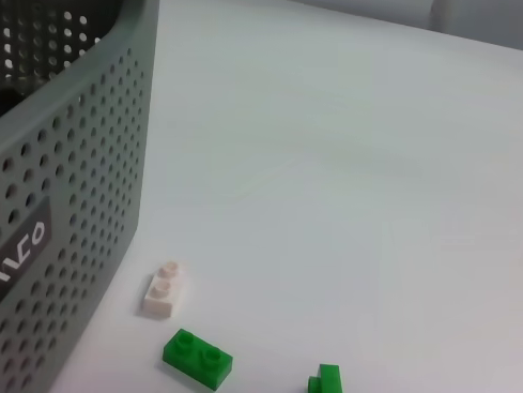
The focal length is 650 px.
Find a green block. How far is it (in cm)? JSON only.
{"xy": [188, 354], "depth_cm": 31.7}
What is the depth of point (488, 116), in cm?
59.2
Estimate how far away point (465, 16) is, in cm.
79.4
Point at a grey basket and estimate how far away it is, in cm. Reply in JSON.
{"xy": [15, 224], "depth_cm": 21.9}
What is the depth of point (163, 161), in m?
0.471
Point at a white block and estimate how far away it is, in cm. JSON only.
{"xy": [163, 297], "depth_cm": 34.6}
